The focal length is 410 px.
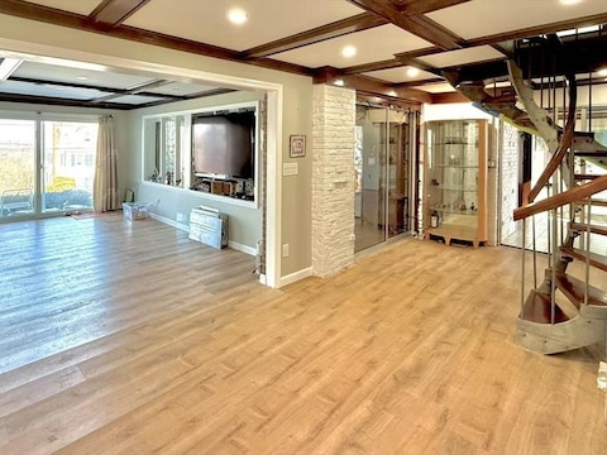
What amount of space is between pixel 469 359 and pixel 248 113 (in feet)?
14.6

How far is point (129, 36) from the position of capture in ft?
9.81

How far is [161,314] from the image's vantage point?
12.1 ft

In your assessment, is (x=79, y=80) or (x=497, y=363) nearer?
(x=497, y=363)

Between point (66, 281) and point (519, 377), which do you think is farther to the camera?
point (66, 281)

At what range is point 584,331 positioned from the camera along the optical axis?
2792mm

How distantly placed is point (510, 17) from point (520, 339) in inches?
90.4

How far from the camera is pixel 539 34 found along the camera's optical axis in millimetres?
3115

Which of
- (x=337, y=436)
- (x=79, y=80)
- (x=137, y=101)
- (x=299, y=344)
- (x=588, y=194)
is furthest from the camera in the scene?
(x=137, y=101)

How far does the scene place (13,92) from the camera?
24.2ft

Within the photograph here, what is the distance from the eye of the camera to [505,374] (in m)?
2.75

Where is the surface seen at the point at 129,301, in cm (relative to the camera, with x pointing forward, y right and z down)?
(396, -171, 73)

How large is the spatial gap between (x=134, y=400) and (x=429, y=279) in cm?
348

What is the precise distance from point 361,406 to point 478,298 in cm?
236

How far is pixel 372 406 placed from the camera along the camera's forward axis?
2365mm

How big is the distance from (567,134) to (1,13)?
3829mm

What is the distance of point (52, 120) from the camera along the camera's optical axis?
27.3 feet

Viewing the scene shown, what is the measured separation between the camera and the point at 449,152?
6.82 meters

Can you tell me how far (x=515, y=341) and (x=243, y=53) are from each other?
3357 mm

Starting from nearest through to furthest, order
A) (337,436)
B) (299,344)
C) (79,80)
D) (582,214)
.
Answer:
(337,436)
(299,344)
(582,214)
(79,80)

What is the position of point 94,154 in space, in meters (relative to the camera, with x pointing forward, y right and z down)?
(9.00, -4.69, -1.62)

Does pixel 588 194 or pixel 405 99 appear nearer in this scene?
pixel 588 194

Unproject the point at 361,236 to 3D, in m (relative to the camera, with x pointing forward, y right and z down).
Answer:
(6.08, 0.84, 0.14)
